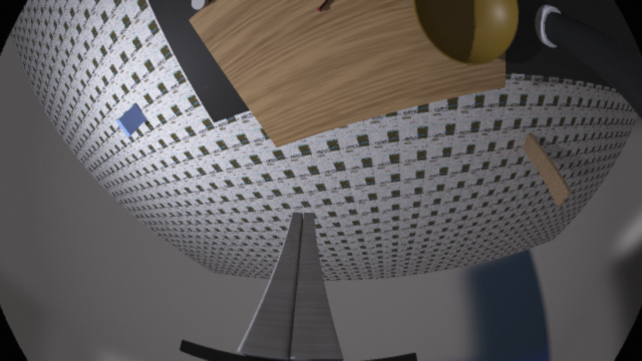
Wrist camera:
the cap at [199, 4] depth value = 233 millimeters.
estimated depth of the spot at pixel [185, 86] = 1236 millimeters.
the spot at pixel [106, 117] camera depth = 1400 millimeters.
depth at the spot at pixel [197, 29] = 278 millimeters.
which nearer the spot at pixel [159, 117] vs the bowl at [468, 27] = The bowl at [468, 27].
camera-to-spot at pixel [461, 54] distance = 250 millimeters.
distance from camera to the spot at pixel [372, 109] = 394 millimeters.
Euclidean the cap at [199, 4]–the bowl at [468, 27] = 458 millimeters.
